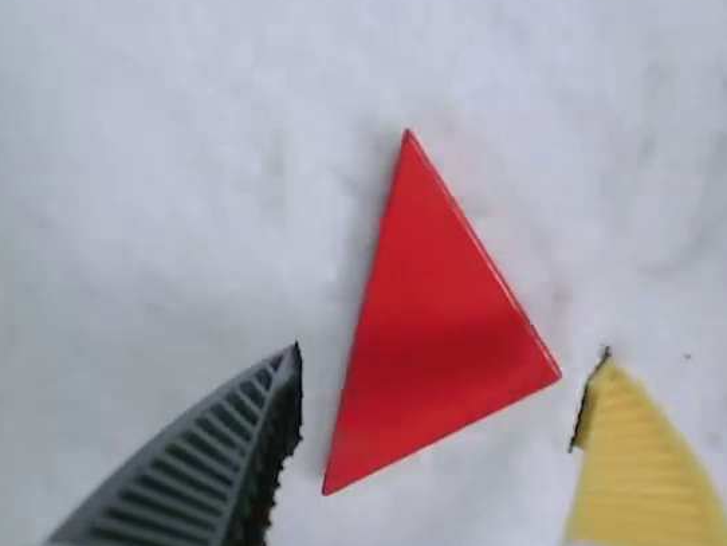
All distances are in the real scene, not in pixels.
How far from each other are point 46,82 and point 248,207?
5.7cm

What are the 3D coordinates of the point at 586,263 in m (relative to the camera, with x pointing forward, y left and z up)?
(0.142, -0.051, 0.002)

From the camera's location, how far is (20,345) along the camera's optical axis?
0.162m

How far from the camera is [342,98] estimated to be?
0.137m

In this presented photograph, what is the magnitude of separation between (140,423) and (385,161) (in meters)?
0.097

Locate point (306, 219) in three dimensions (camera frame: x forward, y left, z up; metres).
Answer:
(0.145, 0.014, 0.013)

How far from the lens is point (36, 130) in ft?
0.478

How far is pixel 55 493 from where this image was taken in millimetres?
174

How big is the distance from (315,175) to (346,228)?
0.015m

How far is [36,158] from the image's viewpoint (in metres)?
0.148

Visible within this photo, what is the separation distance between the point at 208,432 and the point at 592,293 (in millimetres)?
93

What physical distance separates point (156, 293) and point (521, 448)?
0.330 ft

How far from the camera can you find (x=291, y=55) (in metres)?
0.135

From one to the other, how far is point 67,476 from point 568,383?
5.50 inches

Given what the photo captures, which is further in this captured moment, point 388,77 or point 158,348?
point 158,348

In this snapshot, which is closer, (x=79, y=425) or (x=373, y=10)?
(x=373, y=10)

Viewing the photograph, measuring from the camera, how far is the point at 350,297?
14.9 centimetres

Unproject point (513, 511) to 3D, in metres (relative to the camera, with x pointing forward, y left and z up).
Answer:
(0.160, -0.038, -0.062)

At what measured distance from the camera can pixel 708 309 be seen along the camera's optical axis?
0.465ft

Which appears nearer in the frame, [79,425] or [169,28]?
[169,28]

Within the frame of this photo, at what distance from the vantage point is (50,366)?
0.535 ft
